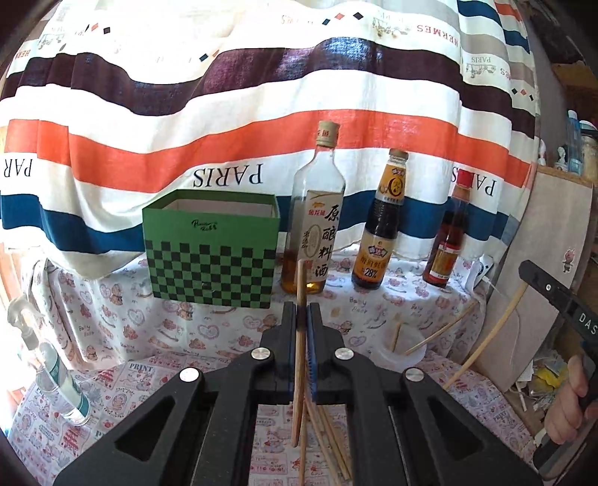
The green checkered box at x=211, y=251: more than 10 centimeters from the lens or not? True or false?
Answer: true
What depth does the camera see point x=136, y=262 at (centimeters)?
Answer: 34.9 centimeters
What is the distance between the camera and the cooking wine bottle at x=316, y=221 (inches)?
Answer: 12.1 inches
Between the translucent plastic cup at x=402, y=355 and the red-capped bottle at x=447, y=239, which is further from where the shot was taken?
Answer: the red-capped bottle
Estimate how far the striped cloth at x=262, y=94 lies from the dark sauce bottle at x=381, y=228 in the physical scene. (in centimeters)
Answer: 28.6 centimeters
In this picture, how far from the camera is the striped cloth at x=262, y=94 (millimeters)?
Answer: 289 millimeters
